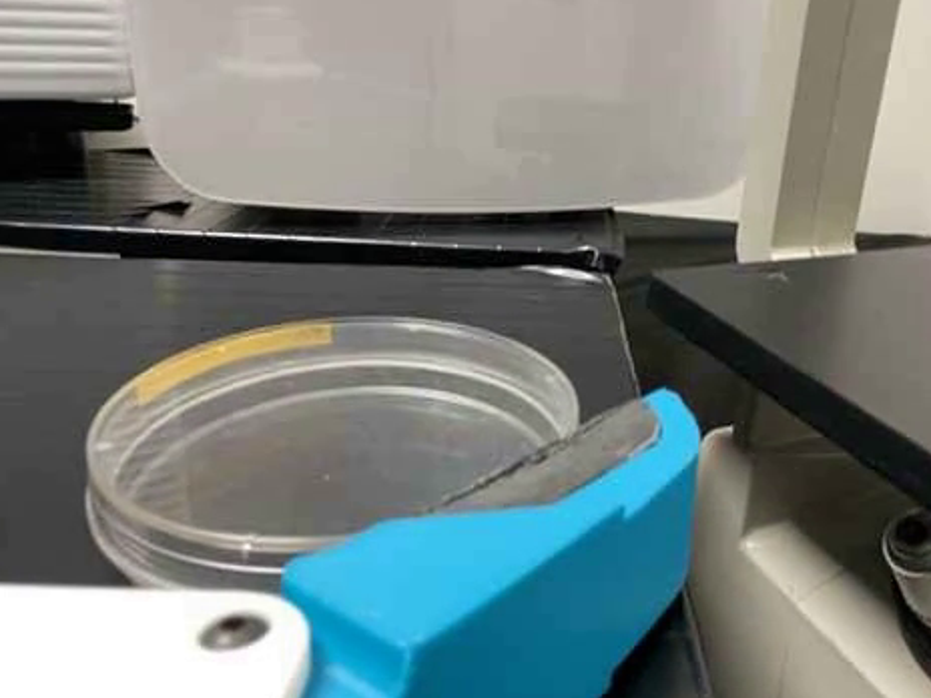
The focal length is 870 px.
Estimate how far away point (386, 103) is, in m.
0.373
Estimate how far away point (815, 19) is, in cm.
30.3
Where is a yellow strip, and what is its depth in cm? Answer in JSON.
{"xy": [255, 343], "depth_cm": 22.2}
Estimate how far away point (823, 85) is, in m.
0.313
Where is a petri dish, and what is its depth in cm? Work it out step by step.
Pixel: (273, 440)
Edge pixels: (97, 538), (487, 332)
Size in pixels = √((487 - 97)² + (538 - 332)²) = 441 px
Physical size ≈ 10.2 cm
Depth = focal length × physical size / size in pixels = 870 × 10.2 / 441 = 20.1 cm
